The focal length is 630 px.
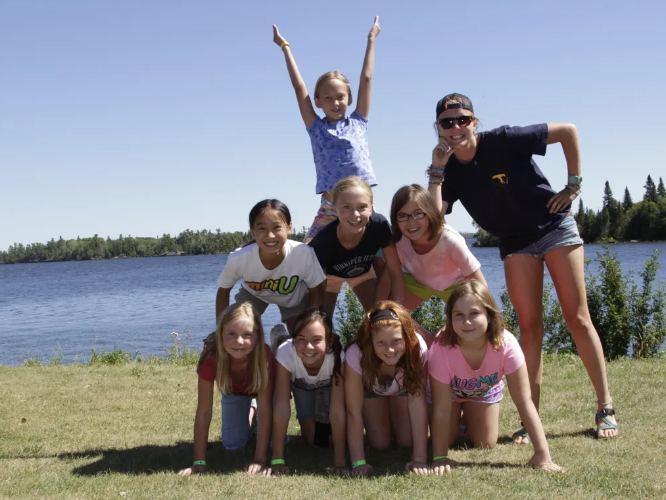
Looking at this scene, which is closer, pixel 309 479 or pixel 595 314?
pixel 309 479

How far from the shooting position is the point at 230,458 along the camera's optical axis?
4886 millimetres

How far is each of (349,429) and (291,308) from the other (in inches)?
50.1

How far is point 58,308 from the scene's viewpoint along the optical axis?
3389cm

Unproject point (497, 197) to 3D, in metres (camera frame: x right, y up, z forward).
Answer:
(1.29, 0.41, 4.88)

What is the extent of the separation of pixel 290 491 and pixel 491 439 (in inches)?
67.4

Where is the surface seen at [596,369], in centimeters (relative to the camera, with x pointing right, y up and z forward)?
(211, -95, 497)

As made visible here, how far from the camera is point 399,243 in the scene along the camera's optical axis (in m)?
5.22

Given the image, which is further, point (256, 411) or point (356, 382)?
point (256, 411)

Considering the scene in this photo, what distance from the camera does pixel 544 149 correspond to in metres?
4.86

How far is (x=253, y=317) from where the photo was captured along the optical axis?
4725mm

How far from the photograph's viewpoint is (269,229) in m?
4.87

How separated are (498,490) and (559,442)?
120cm

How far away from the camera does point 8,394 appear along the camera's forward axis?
24.1 feet

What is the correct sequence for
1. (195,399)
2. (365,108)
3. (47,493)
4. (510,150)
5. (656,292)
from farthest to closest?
(656,292) > (195,399) > (365,108) > (510,150) > (47,493)

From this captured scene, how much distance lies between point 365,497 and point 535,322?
2114mm

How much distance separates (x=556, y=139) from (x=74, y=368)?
300 inches

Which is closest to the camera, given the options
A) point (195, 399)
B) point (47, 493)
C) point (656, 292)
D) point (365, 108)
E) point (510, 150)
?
point (47, 493)

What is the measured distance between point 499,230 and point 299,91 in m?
2.30

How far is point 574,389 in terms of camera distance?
6.64 metres

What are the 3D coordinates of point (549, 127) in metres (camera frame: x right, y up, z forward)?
(1.69, 0.96, 4.87)

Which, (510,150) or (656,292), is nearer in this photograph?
(510,150)

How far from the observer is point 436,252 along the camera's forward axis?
4987 mm
